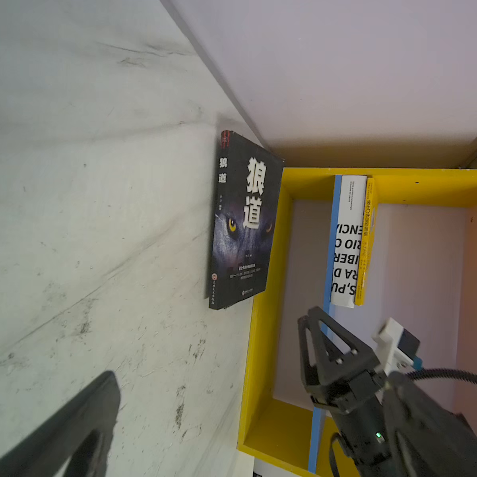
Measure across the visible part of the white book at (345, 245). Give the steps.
Physical span ≈ 21.8 cm
Edge pixels: (340, 305), (353, 176)
Span in pixels = √((353 − 340)² + (305 − 176)²) = 130 px
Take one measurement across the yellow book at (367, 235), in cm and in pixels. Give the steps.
Physical span ≈ 20.8 cm
Edge pixels: (360, 304), (373, 178)
Span in pixels = √((373 − 360)² + (304 − 178)²) = 127 px
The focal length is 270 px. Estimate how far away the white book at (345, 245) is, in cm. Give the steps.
Distance from the camera = focal length × physical span ÷ span in pixels = 270 × 21.8 ÷ 130 = 45.3 cm
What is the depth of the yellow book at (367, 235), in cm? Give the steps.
Distance from the camera = focal length × physical span ÷ span in pixels = 270 × 20.8 ÷ 127 = 44.2 cm
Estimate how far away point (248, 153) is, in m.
0.364
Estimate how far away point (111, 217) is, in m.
0.209
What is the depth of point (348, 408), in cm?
27.4
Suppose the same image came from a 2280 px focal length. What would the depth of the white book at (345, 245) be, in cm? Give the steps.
Distance from the camera = focal length × physical span ÷ span in pixels = 2280 × 21.8 ÷ 130 = 382.3 cm
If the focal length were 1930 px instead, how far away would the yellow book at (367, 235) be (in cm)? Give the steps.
Distance from the camera = focal length × physical span ÷ span in pixels = 1930 × 20.8 ÷ 127 = 316.1 cm
